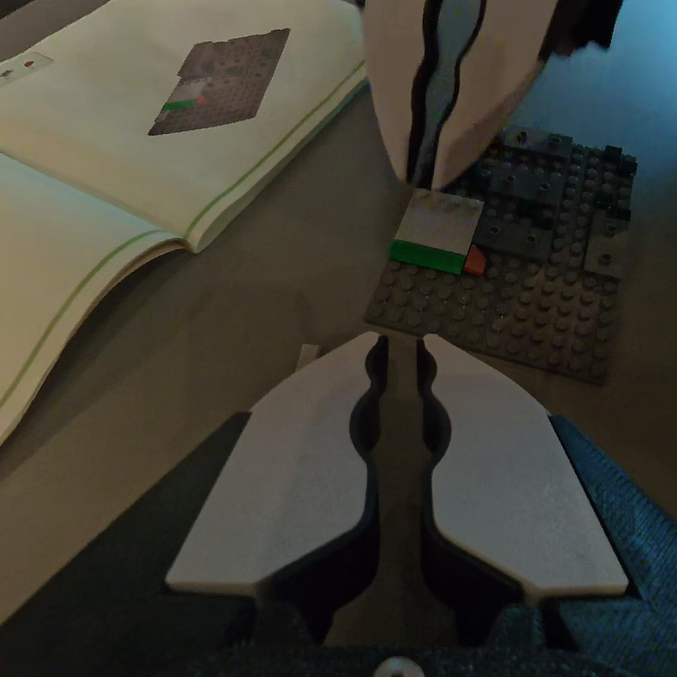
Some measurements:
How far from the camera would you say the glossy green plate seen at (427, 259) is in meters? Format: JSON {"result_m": 0.195}
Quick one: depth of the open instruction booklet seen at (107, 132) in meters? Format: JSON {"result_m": 0.260}
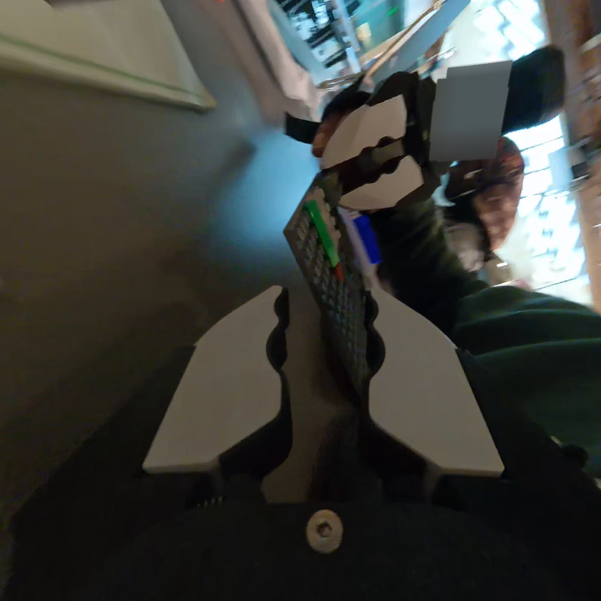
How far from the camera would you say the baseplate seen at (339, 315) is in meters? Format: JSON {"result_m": 0.146}
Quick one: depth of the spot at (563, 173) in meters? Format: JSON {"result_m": 3.989}
